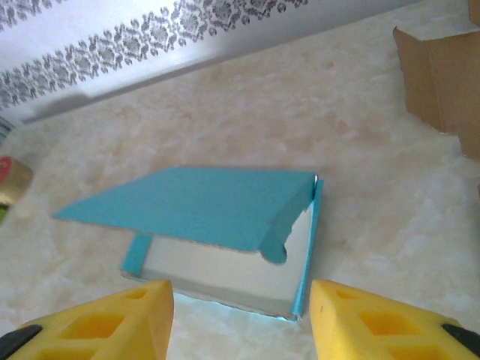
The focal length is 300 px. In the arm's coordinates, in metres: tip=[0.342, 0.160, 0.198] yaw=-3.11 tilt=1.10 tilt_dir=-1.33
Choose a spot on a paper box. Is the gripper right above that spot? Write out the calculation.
Paper box: pixel (226, 232)
Going straight down, the gripper lands at: (331, 349)
Offset right in the image ≈ -0.036 m
Offset up in the image ≈ 0.055 m
Image right, in the arm's axes = (cos(yaw), sin(yaw)) = (cos(-3.11), sin(-3.11)) = (-1.000, -0.032)
Image up, in the arm's axes = (-sin(yaw), cos(yaw)) = (0.032, -1.000)
Move = offset right · image right + offset up · image up = -0.036 · (-1.000, -0.032) + 0.055 · (0.032, -1.000) = (0.038, -0.054) m
Target = tip + move = (0.342, 0.160) + (0.038, -0.054) = (0.380, 0.106) m
Distance to move = √(0.038² + (-0.054)²) = 0.066 m
Lined up (within 0.02 m)? 0.066 ≥ 0.02, so no
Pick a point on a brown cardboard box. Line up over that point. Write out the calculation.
Brown cardboard box: pixel (440, 67)
Going straight down, the gripper lands at: (331, 349)
Offset right in the image ≈ 0.172 m
Offset up in the image ≈ 0.269 m
Image right, in the arm's axes = (cos(yaw), sin(yaw)) = (cos(-3.11), sin(-3.11)) = (-1.000, -0.032)
Image up, in the arm's axes = (-sin(yaw), cos(yaw)) = (0.032, -1.000)
Move = offset right · image right + offset up · image up = 0.172 · (-1.000, -0.032) + 0.269 · (0.032, -1.000) = (-0.163, -0.275) m
Target = tip + move = (0.342, 0.160) + (-0.163, -0.275) = (0.179, -0.115) m
Distance to move = √((-0.163)² + (-0.275)²) = 0.320 m
Lined up to begin with (within 0.02 m)? 0.320 ≥ 0.02, so no
